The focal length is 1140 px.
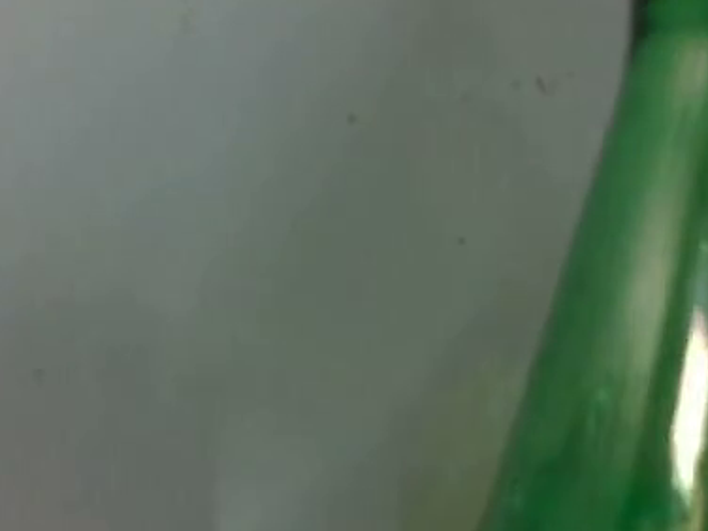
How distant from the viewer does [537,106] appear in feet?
0.383

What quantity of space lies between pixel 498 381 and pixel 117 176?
0.044 m

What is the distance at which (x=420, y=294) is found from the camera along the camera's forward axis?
4.66 inches

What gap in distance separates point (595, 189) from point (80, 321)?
0.053 m

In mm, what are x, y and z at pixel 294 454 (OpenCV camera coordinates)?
(-6, 20, 119)

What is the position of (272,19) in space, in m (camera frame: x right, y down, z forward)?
(-0.008, -0.024, 0.113)

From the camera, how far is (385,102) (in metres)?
0.115

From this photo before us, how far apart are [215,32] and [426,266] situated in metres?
0.031

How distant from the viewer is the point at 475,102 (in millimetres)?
116

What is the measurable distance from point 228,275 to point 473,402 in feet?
0.094

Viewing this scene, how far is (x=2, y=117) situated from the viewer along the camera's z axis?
0.112m

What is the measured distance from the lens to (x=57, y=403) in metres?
0.116

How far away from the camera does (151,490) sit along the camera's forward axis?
4.67 inches

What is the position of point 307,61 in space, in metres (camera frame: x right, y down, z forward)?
(-0.005, -0.020, 0.114)

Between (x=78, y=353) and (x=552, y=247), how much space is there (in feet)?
0.162

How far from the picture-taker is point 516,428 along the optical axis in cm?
12.0

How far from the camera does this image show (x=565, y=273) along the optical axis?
11.9 cm

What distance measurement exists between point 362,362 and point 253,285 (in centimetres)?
1.4
